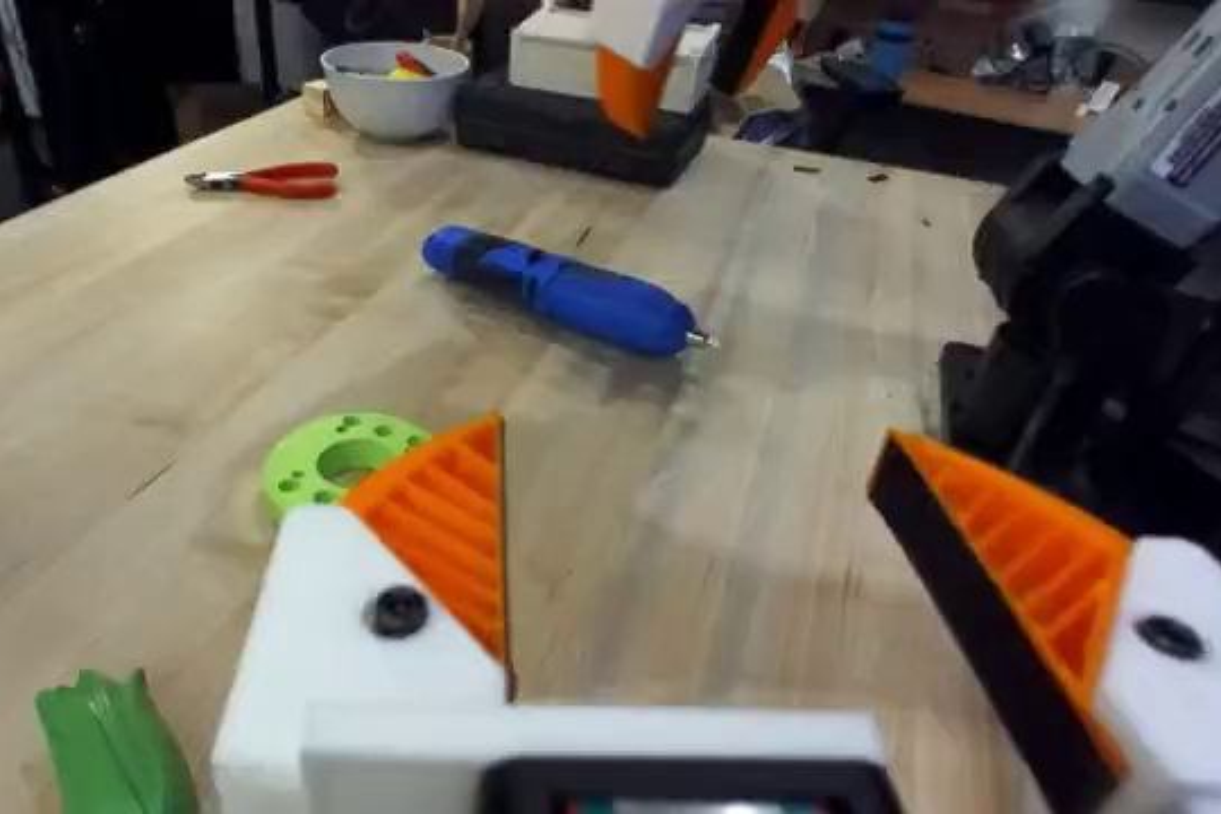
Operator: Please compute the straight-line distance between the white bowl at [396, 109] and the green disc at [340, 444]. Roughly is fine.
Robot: Approximately 51 cm
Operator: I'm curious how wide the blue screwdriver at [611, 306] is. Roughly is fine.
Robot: Approximately 4 cm
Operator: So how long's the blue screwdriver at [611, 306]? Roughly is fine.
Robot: Approximately 22 cm
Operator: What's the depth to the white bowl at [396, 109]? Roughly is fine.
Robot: Approximately 82 cm
